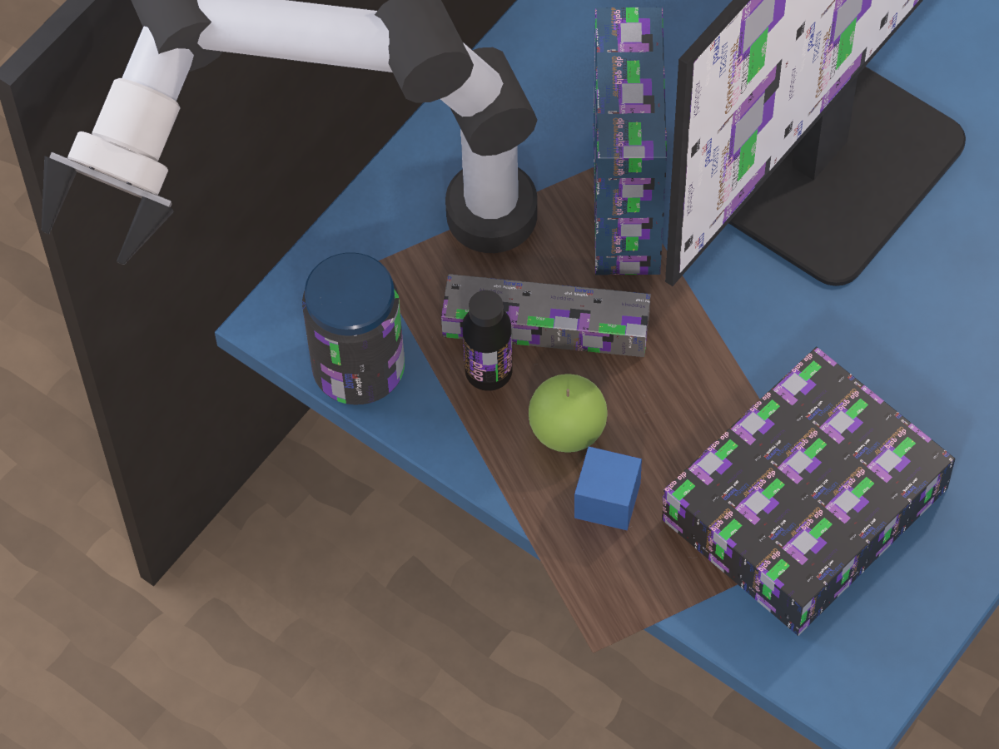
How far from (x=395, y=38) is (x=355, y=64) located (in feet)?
0.160

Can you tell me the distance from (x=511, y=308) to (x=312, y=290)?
20.2cm

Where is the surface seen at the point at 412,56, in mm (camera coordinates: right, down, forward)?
(-72, -264, 2434)

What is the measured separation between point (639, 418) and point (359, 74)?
0.666 metres

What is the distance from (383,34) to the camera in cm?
245.6

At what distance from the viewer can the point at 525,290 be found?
8.746 ft

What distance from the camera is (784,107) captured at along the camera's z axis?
8.246ft

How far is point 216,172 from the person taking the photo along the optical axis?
2.968m

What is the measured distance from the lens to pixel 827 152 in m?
2.736

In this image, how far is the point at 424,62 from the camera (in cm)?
243.1

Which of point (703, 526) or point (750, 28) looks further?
point (703, 526)

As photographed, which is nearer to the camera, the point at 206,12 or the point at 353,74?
the point at 206,12

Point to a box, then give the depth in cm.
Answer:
[556, 314], 265.2 cm

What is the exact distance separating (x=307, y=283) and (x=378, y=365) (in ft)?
0.335

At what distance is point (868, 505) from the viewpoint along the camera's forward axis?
252.9 cm

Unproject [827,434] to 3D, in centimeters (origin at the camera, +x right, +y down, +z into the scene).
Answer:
(28.6, 5.3, 256.4)

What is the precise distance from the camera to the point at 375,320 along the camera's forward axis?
99.98 inches

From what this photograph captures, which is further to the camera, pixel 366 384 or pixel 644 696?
pixel 644 696
